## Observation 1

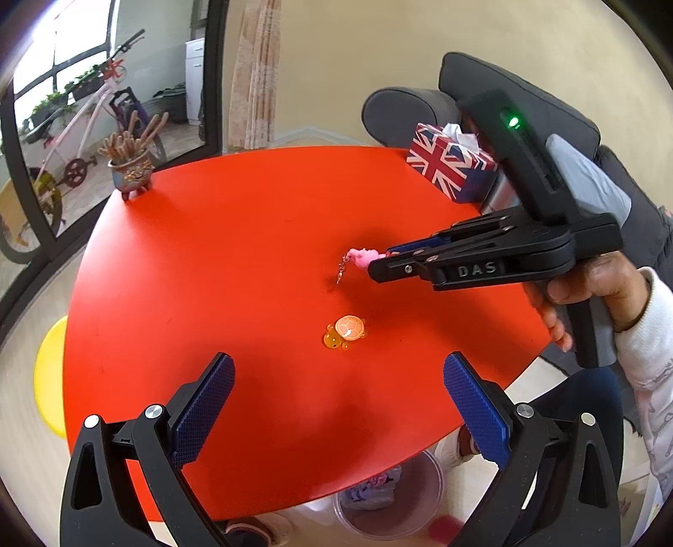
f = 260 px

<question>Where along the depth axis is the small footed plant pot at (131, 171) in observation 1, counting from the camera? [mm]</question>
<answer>267 millimetres.</answer>
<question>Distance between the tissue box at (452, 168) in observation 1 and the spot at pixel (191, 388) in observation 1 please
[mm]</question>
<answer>488 millimetres.</answer>
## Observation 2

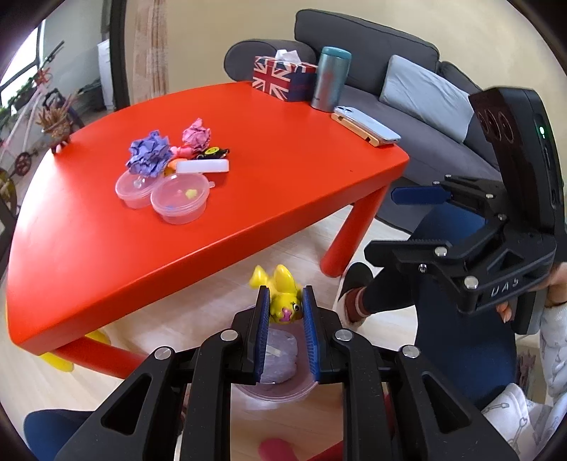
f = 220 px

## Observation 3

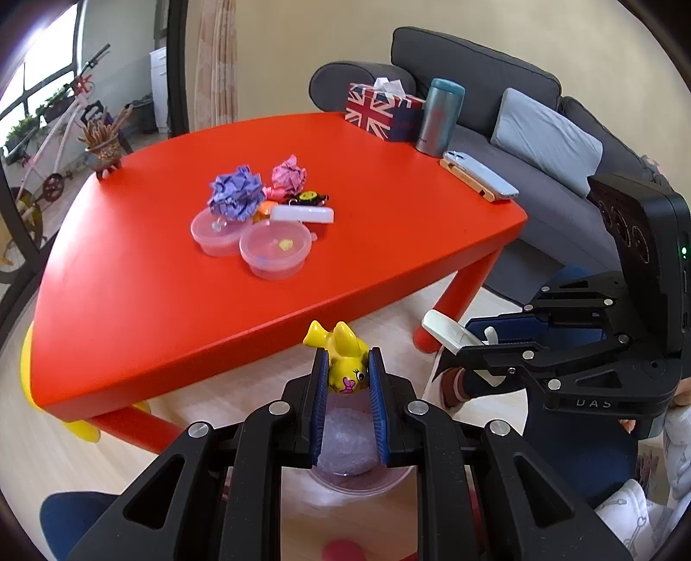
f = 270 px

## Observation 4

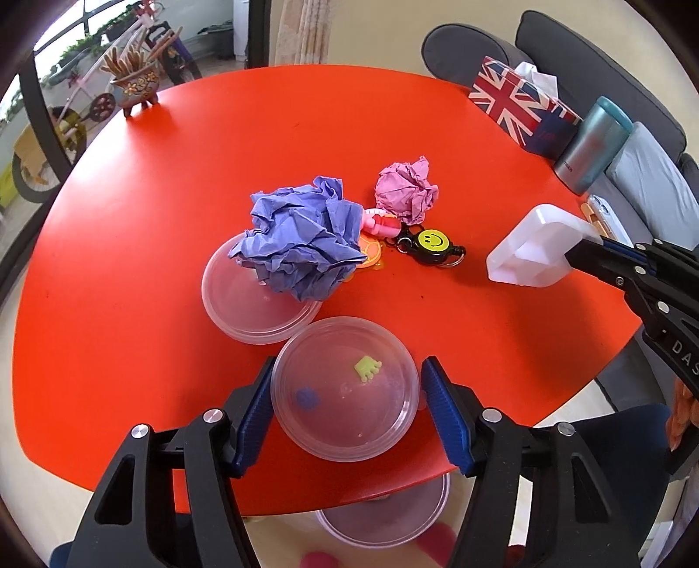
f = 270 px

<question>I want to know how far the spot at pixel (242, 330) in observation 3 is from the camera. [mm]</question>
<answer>181 millimetres.</answer>
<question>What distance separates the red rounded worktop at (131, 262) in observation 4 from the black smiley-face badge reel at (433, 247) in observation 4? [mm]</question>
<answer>198 millimetres.</answer>
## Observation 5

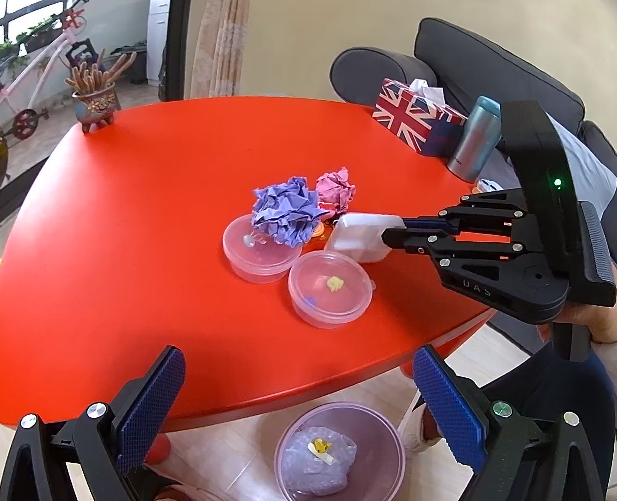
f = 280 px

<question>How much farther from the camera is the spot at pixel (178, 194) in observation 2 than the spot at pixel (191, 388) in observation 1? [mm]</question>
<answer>116 millimetres.</answer>
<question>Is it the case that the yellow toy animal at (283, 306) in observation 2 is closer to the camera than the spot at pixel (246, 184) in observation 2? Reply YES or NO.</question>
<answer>YES.</answer>
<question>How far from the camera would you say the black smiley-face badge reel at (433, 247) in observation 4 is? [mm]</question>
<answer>155 millimetres.</answer>
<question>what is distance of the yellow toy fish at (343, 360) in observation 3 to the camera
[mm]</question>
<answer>116 millimetres.</answer>
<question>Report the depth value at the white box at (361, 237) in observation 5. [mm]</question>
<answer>215 millimetres.</answer>
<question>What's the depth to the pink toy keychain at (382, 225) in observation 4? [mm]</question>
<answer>139 millimetres.</answer>
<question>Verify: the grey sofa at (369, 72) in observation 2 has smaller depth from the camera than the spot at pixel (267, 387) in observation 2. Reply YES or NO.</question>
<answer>NO.</answer>
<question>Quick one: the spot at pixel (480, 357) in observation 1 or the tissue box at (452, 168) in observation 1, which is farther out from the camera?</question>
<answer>The tissue box at (452, 168) in observation 1.</answer>
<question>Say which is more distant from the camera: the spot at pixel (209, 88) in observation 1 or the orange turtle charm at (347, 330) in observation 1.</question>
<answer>The spot at pixel (209, 88) in observation 1.</answer>
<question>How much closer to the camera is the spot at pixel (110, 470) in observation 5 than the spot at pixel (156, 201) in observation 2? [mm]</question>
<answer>140 millimetres.</answer>
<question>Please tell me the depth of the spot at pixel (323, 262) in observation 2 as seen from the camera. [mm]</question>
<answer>725 millimetres.</answer>
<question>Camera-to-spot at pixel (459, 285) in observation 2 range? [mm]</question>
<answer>73 millimetres.</answer>
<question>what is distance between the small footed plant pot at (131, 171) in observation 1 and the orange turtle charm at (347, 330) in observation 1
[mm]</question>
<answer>389 millimetres.</answer>
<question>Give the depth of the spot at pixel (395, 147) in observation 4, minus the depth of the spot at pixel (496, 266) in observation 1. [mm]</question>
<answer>113 millimetres.</answer>
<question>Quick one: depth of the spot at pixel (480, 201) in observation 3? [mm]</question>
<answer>366 millimetres.</answer>
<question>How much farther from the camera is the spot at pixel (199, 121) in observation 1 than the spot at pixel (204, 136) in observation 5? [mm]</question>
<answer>1254 millimetres.</answer>
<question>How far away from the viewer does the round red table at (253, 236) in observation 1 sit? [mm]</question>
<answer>292 millimetres.</answer>
